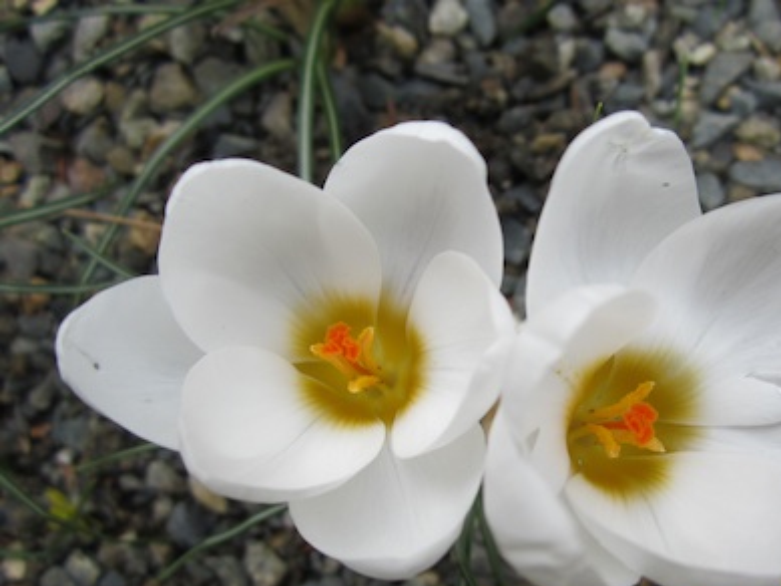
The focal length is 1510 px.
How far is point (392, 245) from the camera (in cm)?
17.5
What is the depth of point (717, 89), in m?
0.264
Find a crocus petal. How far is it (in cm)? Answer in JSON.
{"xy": [707, 526], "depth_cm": 16.5}
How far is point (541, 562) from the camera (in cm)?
15.1
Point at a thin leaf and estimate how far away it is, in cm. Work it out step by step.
Position in the image: (177, 141)
Endpoints: (83, 279), (274, 61)
Size in pixels = √((274 - 83)² + (279 - 61)²) = 290 px
Real size ≈ 4.5 cm
Depth = focal length × real size / size in pixels = 1510 × 4.5 / 290 = 23.4 cm
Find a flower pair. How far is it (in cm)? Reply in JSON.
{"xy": [581, 386], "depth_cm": 16.9}
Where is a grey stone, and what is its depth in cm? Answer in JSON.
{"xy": [765, 175], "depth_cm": 26.0}
